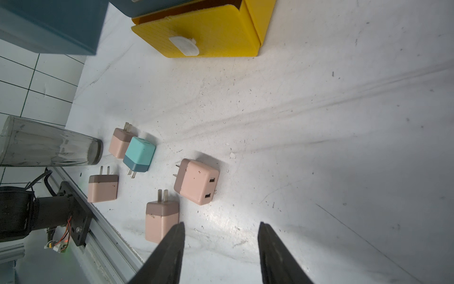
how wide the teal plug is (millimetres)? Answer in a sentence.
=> The real width of the teal plug is roughly 44 mm.
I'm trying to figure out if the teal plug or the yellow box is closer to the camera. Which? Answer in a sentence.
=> Looking at the teal plug and the yellow box, what sits nearer the lens is the yellow box.
